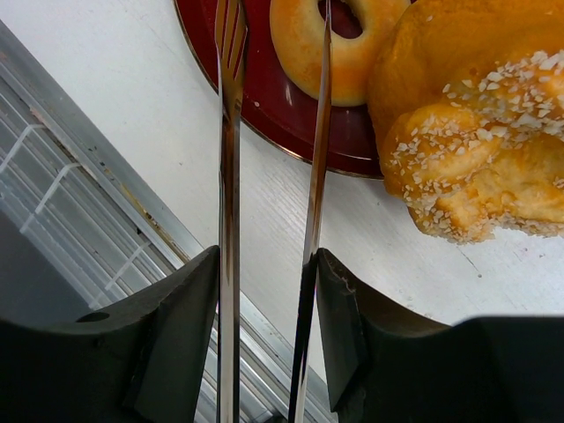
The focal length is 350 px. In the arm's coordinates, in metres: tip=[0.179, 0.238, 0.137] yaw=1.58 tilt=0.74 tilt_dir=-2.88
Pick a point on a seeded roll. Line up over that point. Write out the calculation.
Seeded roll: at (476, 150)
Going straight down, the gripper lands at: (310, 211)
Gap right in the image: about 0.079 m
Gap up in the image: about 0.045 m
Image right, in the arm's axes = (cos(yaw), sin(yaw)) = (cos(1.58), sin(1.58)) = (-0.009, 1.000)
Image up, in the arm's axes = (-sin(yaw), cos(yaw)) = (-1.000, -0.009)
Move = gap right * image right + gap up * image up = 0.079 * (-0.009, 1.000) + 0.045 * (-1.000, -0.009) = (-0.046, 0.079) m
Target = tip + move = (0.179, 0.238) + (-0.046, 0.079) = (0.133, 0.317) m
Distance to move = sqrt((-0.046)^2 + 0.079^2) = 0.091 m
Already lined up (within 0.02 m)? 0.091 >= 0.02, so no
